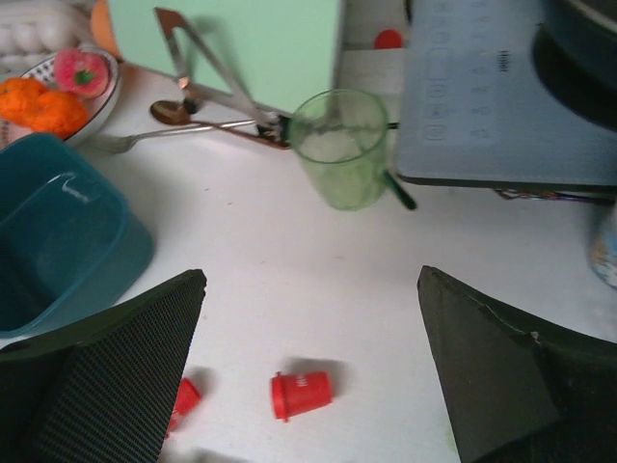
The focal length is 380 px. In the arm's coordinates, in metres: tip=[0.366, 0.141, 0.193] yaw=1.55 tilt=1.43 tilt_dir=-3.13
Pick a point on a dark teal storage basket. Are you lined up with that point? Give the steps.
Dark teal storage basket: at (75, 248)
Where the gripper would land, going straight down: (356, 372)
Offset right in the picture ≈ -0.304 m
Offset up in the picture ≈ 0.143 m
Picture right, in the arm's axes = (cos(yaw), sin(yaw)) = (cos(1.55), sin(1.55)) = (0.021, 1.000)
Picture up, in the arm's axes = (-sin(yaw), cos(yaw)) = (-1.000, 0.021)
Move = offset right · picture right + offset up · picture up = -0.304 · (0.021, 1.000) + 0.143 · (-1.000, 0.021) = (-0.149, -0.301) m
Target = tip + move = (0.366, 0.141) + (-0.149, -0.301) = (0.217, -0.160) m
Distance to move = √((-0.149)² + (-0.301)²) = 0.336 m
Lined up (within 0.02 m)? 0.336 ≥ 0.02, so no
